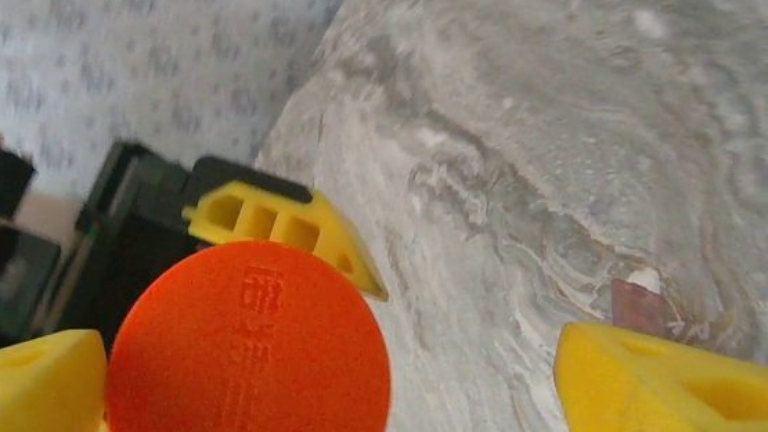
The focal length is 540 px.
What's the distance to the orange cap at (248, 362) from the camera position? Use cm.

Approx. 9 cm.

how far left or right do the fingers have to go to be in line with the containers at (637, 302)
Use cm.

Right: 15 cm.

What forward distance along the tool axis separates the fingertips from the containers at (637, 302)? Use cm.

Approx. 14 cm.

Is the orange cap at (248, 362) right of the gripper or left of it?

Left.

